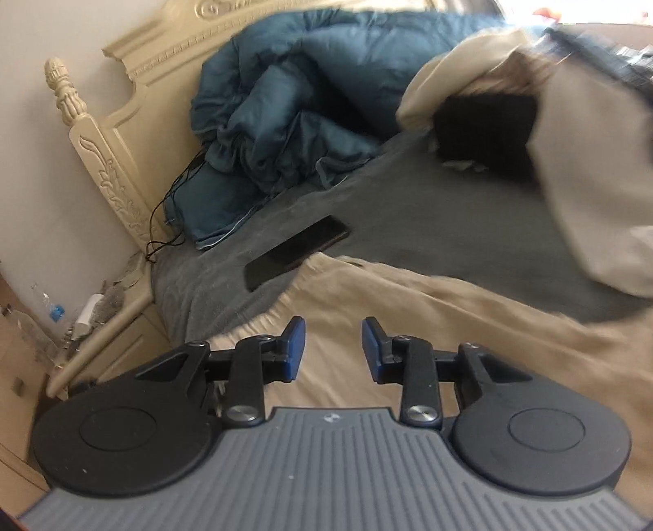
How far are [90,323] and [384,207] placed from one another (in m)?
0.867

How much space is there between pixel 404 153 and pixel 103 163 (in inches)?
33.41

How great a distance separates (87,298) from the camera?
0.804m

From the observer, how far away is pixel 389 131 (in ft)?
1.928

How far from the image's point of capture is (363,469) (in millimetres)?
43

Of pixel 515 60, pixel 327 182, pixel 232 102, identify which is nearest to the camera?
pixel 515 60

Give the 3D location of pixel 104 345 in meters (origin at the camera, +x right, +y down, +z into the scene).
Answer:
(-0.608, 0.233, 0.615)

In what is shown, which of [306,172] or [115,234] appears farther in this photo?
[115,234]

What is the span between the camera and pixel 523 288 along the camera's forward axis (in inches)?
7.97

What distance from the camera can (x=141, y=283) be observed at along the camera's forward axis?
0.695 meters

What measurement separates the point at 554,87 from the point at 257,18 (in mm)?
1020

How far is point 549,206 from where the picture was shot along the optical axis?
0.244 metres

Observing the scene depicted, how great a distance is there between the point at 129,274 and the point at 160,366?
90.1cm

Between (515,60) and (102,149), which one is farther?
(102,149)

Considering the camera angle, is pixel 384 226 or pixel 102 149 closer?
pixel 384 226

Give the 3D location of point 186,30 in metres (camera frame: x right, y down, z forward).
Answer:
(-0.480, -0.743, 0.697)

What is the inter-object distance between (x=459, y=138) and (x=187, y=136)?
32.27 inches

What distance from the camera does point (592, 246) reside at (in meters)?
0.182

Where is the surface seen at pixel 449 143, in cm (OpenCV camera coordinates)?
(14.7, -14.5, 34.5)

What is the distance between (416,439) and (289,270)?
0.362 m

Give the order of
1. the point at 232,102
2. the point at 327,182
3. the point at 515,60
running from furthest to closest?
the point at 232,102 → the point at 327,182 → the point at 515,60

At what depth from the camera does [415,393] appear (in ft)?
0.215

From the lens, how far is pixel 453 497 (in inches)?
1.35
